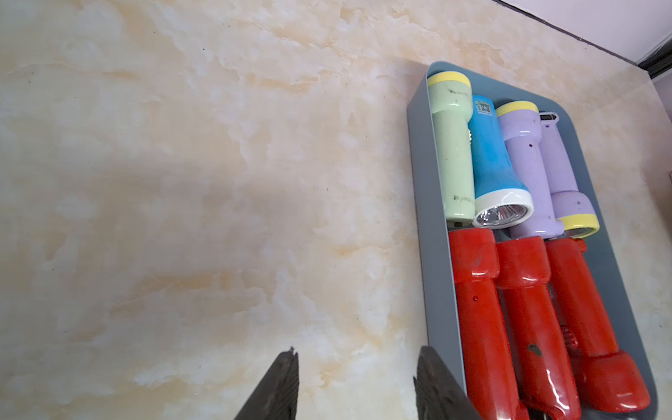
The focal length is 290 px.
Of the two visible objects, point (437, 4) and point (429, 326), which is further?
point (437, 4)

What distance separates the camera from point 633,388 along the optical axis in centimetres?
19.6

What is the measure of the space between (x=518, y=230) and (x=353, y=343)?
6.45 inches

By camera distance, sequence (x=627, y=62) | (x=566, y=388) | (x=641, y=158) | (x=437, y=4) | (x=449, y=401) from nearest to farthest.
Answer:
1. (x=449, y=401)
2. (x=566, y=388)
3. (x=437, y=4)
4. (x=641, y=158)
5. (x=627, y=62)

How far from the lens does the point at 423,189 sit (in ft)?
0.75

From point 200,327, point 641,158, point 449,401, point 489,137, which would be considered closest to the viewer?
point 449,401

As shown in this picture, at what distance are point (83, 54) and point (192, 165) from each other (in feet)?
0.31

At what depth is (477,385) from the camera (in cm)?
18.6

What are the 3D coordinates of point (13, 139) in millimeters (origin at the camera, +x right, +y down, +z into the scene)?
(-171, -35, 165)

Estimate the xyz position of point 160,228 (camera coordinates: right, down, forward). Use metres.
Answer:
(-0.100, 0.010, 0.174)

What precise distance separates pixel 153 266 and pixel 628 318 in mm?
353

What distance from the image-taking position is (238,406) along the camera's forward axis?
6.30 inches

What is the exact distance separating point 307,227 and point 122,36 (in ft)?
0.57

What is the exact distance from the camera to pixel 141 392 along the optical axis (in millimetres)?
150

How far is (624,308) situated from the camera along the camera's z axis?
0.23 m

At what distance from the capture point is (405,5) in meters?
0.32

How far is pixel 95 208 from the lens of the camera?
0.548 ft

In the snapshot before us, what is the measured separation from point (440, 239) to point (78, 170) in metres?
0.22

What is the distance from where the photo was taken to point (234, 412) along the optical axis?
0.16 metres

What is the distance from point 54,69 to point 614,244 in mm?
517

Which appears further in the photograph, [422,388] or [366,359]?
[366,359]

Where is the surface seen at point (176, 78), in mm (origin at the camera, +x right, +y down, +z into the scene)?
(-109, -85, 205)
